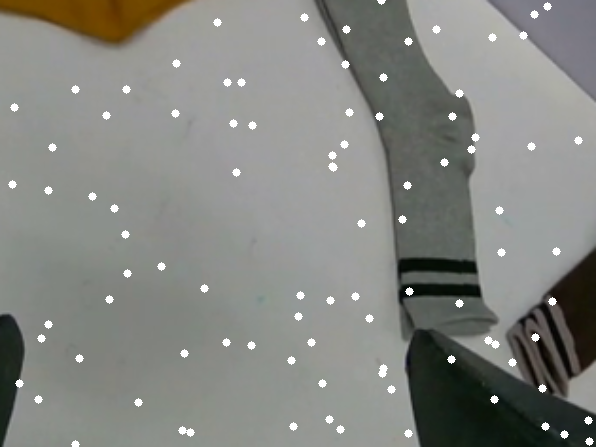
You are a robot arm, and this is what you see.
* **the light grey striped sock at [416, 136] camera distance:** 0.524 metres
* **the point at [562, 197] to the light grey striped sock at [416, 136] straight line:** 0.180 metres
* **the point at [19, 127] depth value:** 0.367 metres
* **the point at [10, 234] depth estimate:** 0.353 metres
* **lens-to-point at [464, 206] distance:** 0.541 metres
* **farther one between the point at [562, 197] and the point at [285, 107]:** the point at [562, 197]
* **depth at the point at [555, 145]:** 0.629 metres
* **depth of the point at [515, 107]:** 0.607 metres
